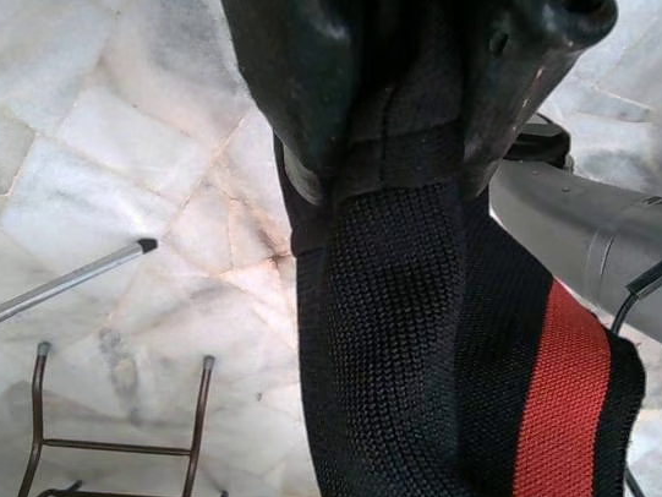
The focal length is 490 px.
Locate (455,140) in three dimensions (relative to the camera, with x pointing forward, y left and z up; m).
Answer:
(0.066, -0.017, 0.015)

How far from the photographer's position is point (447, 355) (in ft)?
0.230

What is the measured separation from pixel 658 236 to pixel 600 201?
5.4 centimetres

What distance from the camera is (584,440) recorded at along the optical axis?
3.46 inches

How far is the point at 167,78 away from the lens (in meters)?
0.817

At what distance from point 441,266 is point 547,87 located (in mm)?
28

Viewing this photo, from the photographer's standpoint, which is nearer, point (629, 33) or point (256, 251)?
point (629, 33)

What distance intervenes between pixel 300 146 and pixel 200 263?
39.23 inches

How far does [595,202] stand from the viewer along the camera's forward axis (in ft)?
1.059

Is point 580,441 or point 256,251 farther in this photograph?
point 256,251

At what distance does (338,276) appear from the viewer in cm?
6.9

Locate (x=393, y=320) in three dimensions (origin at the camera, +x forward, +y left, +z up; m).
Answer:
(0.066, -0.008, -0.010)

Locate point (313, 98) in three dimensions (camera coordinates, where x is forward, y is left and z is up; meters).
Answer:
(0.061, 0.002, 0.019)

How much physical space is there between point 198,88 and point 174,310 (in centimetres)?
51.0

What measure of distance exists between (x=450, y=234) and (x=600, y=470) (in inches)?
2.25

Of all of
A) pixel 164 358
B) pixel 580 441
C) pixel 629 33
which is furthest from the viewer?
pixel 164 358

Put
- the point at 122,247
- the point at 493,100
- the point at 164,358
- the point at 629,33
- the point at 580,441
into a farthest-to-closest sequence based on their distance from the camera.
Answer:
the point at 164,358 > the point at 122,247 > the point at 629,33 > the point at 580,441 > the point at 493,100

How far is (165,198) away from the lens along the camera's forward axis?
3.088 feet

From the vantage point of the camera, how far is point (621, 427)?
91 millimetres

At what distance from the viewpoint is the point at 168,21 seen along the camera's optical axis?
30.25 inches

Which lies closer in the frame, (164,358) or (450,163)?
(450,163)

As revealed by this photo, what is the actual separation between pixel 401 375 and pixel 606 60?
0.906m

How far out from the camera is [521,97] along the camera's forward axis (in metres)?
0.063
